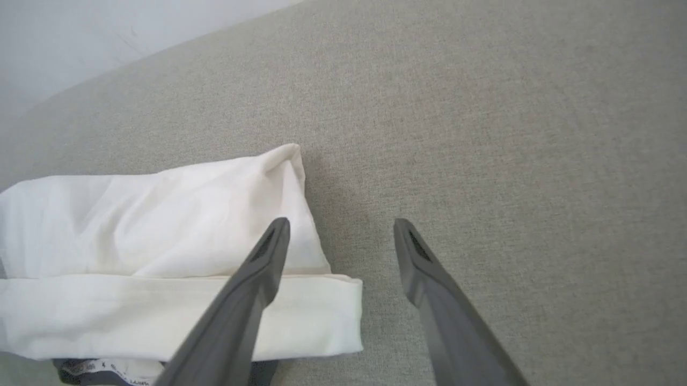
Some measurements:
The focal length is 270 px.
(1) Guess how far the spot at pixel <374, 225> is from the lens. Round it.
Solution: Approximately 18 cm
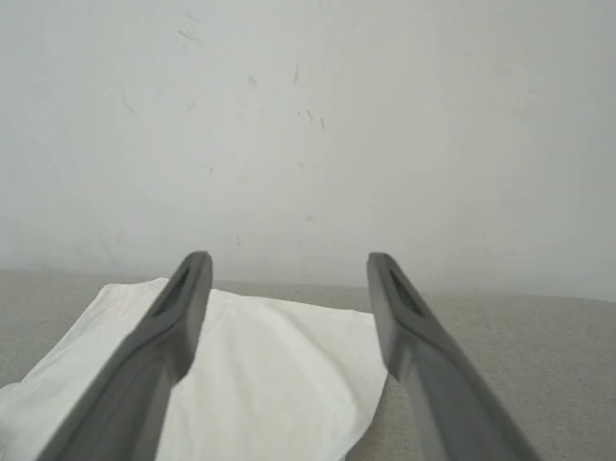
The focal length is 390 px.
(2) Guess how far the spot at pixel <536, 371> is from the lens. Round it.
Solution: Approximately 38 cm
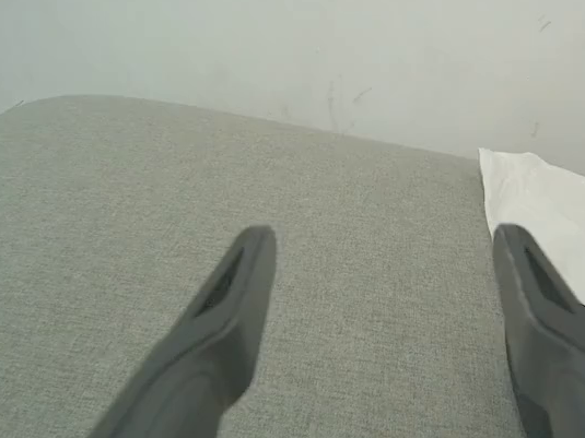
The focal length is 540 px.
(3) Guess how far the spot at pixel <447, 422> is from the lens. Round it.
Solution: Approximately 25 cm
